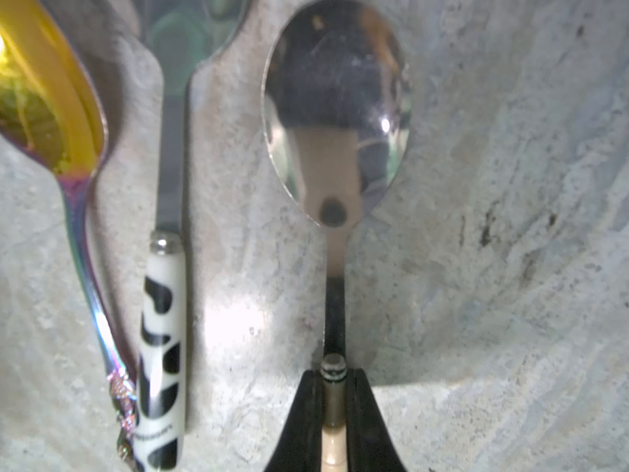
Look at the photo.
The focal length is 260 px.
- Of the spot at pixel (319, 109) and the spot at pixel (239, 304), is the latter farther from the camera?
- yes
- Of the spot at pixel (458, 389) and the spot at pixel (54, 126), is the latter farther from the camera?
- no
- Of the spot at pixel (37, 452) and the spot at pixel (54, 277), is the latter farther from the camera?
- no
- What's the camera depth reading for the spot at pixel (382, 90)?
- 6.7cm
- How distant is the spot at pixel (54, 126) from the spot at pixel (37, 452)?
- 12.7cm
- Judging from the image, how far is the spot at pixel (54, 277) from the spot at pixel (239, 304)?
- 6.0cm
